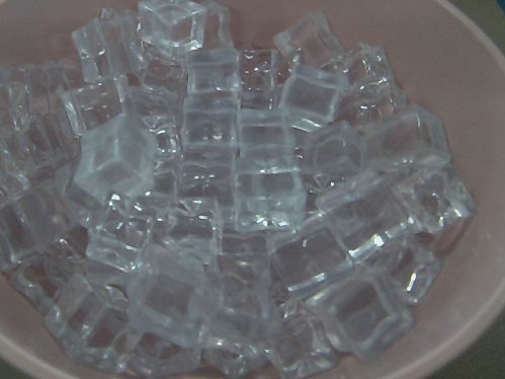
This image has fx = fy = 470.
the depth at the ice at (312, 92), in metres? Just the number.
0.197
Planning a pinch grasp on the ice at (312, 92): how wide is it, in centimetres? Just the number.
2.4
